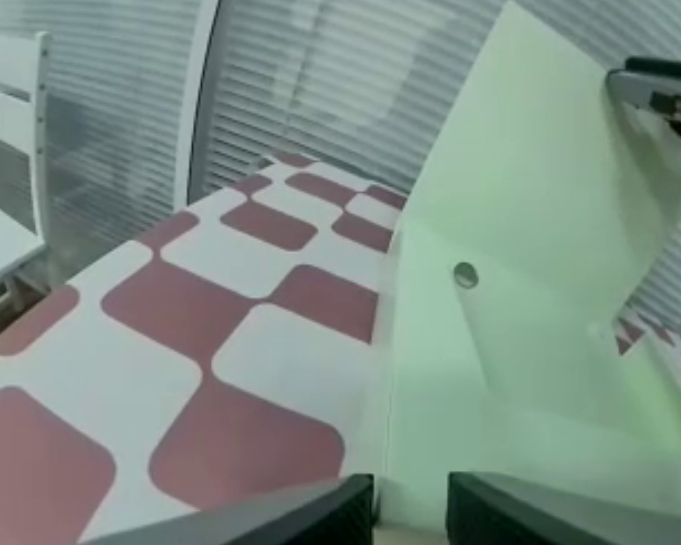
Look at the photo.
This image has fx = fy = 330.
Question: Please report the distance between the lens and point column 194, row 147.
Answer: 629 mm

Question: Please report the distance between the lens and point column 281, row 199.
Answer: 388 mm

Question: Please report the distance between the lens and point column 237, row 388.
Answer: 178 mm

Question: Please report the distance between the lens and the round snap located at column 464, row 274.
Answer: 326 mm

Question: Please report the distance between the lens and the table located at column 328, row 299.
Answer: 262 mm

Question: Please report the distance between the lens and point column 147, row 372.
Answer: 171 mm

